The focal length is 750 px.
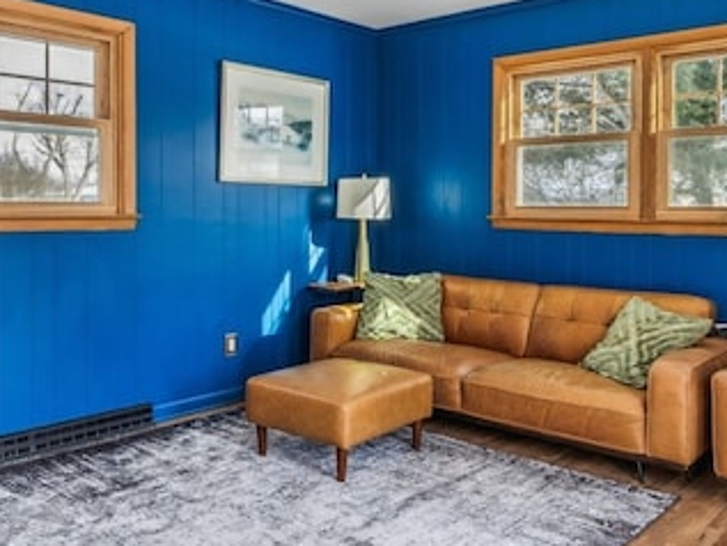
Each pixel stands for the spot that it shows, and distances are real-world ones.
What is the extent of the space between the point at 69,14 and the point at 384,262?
2688 millimetres

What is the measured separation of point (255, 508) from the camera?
3078 mm

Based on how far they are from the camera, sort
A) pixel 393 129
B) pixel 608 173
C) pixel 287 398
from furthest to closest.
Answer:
pixel 393 129 > pixel 608 173 > pixel 287 398

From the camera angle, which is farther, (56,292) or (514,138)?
(514,138)

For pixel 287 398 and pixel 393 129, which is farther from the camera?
pixel 393 129

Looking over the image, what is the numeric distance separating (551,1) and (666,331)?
85.2 inches

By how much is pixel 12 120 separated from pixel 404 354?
2.28m

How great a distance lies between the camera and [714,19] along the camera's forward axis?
12.2ft

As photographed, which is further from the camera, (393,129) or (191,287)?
(393,129)

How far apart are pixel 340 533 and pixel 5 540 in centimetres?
118

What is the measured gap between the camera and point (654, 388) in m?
3.19

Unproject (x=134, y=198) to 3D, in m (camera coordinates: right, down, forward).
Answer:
(-1.21, -0.41, 4.06)

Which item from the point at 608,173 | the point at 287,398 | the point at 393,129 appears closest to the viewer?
the point at 287,398

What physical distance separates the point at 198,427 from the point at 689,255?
2797mm

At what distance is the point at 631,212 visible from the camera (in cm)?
417

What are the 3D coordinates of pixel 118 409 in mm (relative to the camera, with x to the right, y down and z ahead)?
(-1275, 699, 4110)

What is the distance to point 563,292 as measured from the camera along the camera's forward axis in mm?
4176

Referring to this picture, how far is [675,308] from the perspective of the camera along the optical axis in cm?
371

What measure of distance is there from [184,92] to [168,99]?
0.12 metres

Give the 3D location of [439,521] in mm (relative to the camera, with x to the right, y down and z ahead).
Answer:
(293, 930, 2922)

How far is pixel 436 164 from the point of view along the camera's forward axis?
5.12 meters

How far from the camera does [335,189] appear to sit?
522 cm

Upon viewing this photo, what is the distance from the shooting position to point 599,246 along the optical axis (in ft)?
14.1
